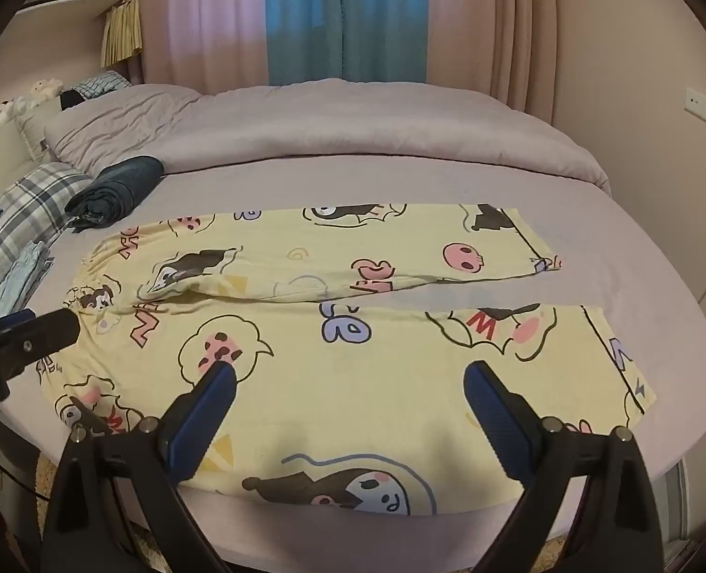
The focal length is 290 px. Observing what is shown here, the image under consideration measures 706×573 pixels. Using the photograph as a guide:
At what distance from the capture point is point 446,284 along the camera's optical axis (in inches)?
11.29

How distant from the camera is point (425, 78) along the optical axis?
3.426 feet

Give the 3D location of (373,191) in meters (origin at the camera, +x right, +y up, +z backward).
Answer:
(0.033, 0.154, -0.448)

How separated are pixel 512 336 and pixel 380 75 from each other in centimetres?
126.0

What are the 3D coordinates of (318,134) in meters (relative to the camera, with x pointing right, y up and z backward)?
(-0.073, 0.324, -0.552)

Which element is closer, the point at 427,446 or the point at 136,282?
the point at 427,446

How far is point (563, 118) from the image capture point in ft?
3.148

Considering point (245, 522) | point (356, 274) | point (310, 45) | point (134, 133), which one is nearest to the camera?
point (245, 522)

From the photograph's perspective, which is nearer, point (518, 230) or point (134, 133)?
point (518, 230)

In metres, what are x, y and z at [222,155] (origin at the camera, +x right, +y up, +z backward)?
(-0.301, 0.303, -0.571)

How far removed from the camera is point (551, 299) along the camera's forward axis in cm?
26.3

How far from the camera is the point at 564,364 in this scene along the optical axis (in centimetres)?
20.3

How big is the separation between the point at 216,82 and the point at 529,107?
156.5 centimetres

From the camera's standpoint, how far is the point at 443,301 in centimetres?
26.9

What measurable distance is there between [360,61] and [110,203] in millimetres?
1122

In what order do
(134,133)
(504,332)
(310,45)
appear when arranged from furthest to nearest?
(310,45), (134,133), (504,332)

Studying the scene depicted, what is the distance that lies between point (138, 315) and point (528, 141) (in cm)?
79.6

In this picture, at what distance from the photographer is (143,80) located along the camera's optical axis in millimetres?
958

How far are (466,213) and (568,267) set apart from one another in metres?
0.167

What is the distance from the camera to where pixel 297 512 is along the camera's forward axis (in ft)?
0.458

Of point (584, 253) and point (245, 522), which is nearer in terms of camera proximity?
point (245, 522)

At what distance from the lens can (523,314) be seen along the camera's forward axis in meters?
0.248

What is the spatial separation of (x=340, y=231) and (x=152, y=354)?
0.262 m
